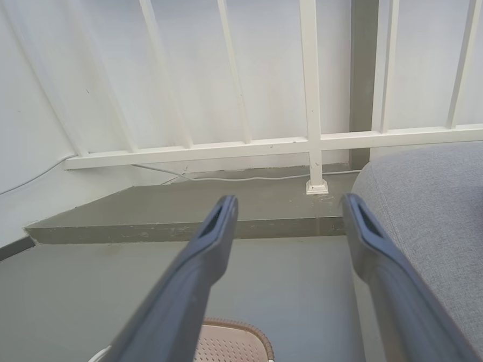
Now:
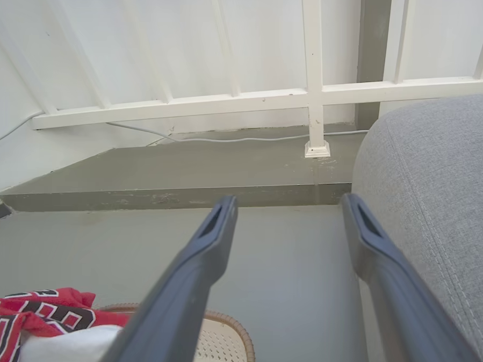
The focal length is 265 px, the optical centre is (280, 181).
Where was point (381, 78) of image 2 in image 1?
[369, 128]
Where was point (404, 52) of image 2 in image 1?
[386, 109]
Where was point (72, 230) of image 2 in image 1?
[95, 261]
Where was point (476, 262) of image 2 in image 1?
[429, 265]
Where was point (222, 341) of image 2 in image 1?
[241, 352]
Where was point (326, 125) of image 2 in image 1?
[324, 166]
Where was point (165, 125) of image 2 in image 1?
[181, 166]
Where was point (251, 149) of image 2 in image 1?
[258, 187]
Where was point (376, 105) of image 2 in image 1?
[367, 150]
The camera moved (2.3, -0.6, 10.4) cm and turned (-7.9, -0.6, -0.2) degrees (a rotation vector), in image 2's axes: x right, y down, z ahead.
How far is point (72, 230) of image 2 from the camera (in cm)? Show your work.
In image 1: (95, 261)
Lens distortion: too large to triangulate
Depth by eye ≈ 73.5 cm
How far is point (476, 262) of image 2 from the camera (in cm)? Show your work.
In image 1: (429, 265)
Lens distortion: small
Corrected for the turn = (429, 265) rotated by (7.9, 0.6, 0.2) degrees = (427, 227)
Shift in x = 427 − 476 = -49 px
Pixels from centre = 427 − 280 = 147 px
Depth = (focal length × move right − pixels from centre × move ahead) ÷ shift = (265 × 2.3 − 147 × 10.4) ÷ (-49) = (609.5 − 1528.8) ÷ (-49) = -919.3 ÷ (-49) = 18.8 cm
